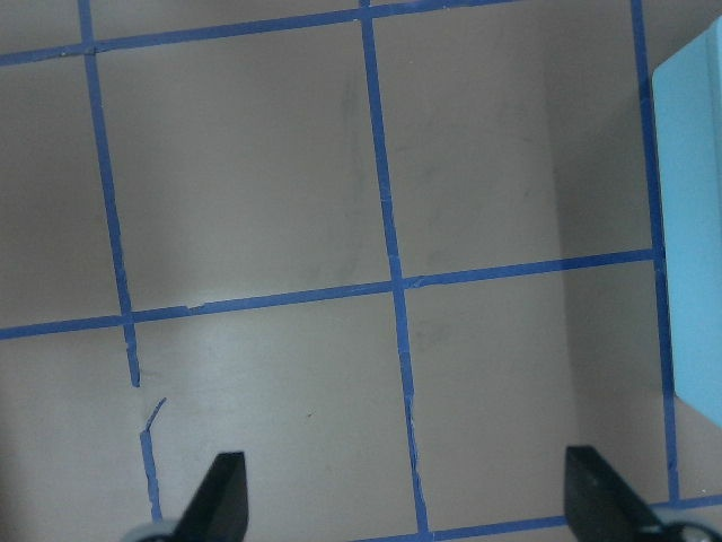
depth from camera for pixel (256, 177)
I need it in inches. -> 18.2
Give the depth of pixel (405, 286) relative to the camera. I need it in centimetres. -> 47.2
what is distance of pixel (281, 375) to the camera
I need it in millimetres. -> 477
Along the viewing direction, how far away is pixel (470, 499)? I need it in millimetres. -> 488
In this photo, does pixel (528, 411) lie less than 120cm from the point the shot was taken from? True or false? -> true
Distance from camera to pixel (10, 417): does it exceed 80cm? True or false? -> false
